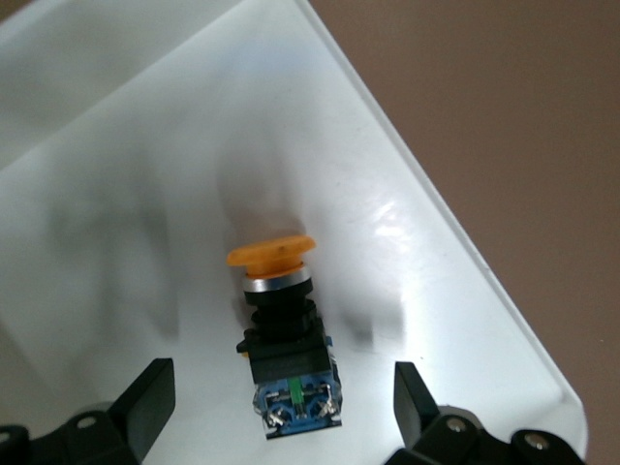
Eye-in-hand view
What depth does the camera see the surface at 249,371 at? About 18.3 cm
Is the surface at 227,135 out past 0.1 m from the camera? Yes
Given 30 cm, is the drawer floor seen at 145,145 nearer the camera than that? Yes
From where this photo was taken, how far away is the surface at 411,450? About 8.9 cm
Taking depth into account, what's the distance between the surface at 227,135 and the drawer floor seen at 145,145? About 4.0 cm
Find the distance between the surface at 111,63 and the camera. About 16.1 cm
